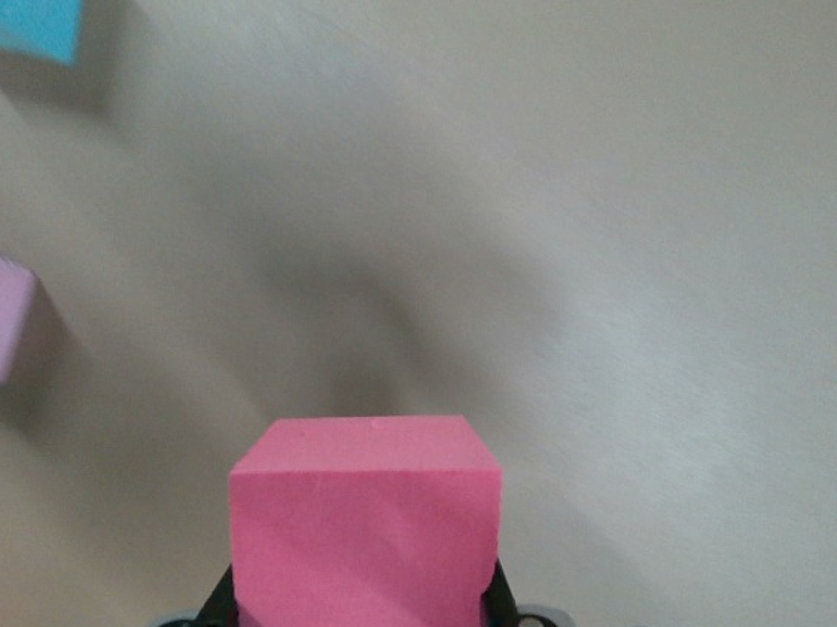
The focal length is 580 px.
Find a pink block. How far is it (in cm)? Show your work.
Position in the image: (364, 517)
Edge pixels: (233, 565), (493, 565)
Size in pixels = 493 - 233 = 260 px
True size ≈ 5.5 cm
Distance = focal length × true size / size in pixels = 580 × 5.5 / 260 = 12.3 cm
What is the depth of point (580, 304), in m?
0.26
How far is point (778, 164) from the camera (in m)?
0.24
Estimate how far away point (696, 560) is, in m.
0.27
